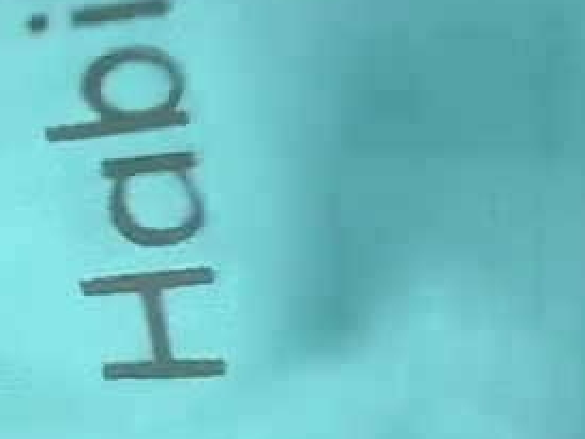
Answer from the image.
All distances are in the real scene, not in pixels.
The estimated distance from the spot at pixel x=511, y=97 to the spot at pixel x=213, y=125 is 4 centimeters.
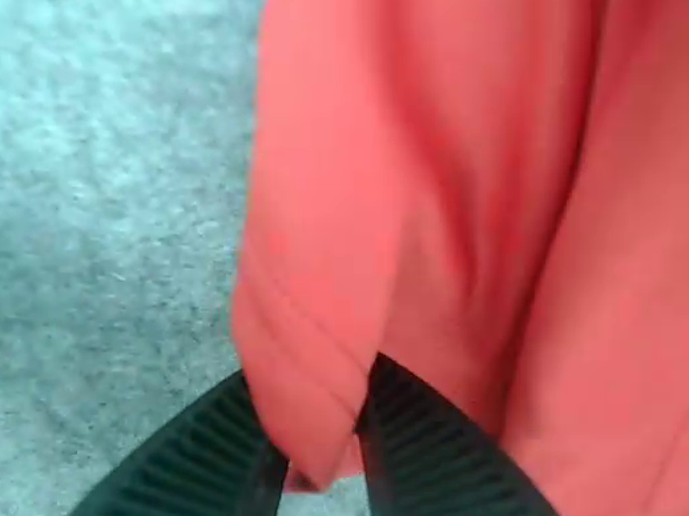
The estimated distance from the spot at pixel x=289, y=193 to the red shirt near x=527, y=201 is 4 centimeters.
